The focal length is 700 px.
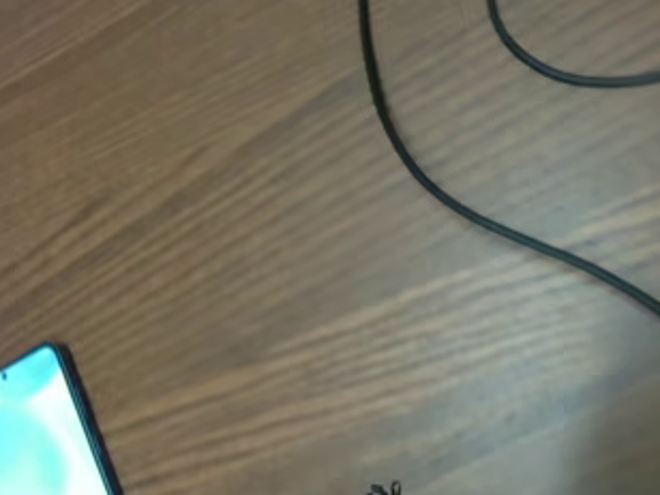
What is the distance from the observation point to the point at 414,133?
0.36 metres

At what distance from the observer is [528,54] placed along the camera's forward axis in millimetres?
343

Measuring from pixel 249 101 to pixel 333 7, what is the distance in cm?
6.9

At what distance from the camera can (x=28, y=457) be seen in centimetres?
40.3

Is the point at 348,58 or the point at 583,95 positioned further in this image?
the point at 348,58

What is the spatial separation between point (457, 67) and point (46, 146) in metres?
0.25

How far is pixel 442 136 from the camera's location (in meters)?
0.35

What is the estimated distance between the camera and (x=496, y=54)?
35.0 cm

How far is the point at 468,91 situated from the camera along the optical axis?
0.35 meters

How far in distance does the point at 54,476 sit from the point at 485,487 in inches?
9.28

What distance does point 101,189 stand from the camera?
0.42 meters

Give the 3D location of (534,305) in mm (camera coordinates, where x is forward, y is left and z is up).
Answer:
(324, -99, -28)

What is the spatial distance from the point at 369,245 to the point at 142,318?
13.6 centimetres

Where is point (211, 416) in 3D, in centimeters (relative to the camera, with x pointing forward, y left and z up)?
(37.6, 6.1, -9.0)

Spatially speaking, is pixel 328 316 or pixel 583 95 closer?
pixel 583 95

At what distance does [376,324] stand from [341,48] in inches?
5.92

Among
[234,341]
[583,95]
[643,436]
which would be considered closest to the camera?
[643,436]

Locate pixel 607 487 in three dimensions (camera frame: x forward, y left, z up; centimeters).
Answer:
(30.1, -12.7, -11.0)

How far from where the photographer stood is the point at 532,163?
1.098 feet

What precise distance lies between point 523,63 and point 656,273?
12.3 cm

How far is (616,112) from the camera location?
324 millimetres

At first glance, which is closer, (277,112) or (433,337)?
(433,337)

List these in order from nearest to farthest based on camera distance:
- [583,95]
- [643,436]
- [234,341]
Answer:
[643,436] < [583,95] < [234,341]
